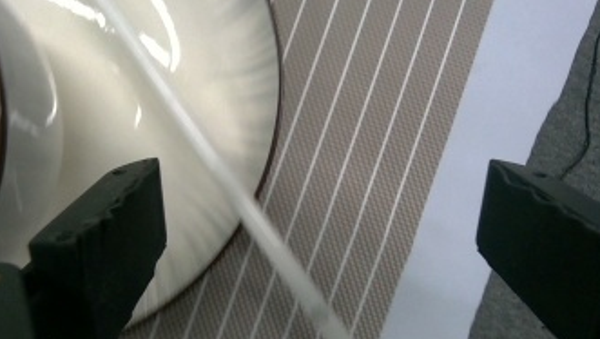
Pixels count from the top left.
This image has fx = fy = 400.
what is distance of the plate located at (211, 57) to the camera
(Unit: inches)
5.8 in
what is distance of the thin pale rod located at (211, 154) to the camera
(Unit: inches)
5.8 in
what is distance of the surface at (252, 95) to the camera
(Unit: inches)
5.5 in
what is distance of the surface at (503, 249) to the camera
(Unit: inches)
3.5 in
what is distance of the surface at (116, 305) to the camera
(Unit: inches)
2.8 in
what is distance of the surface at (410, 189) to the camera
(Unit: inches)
6.6 in
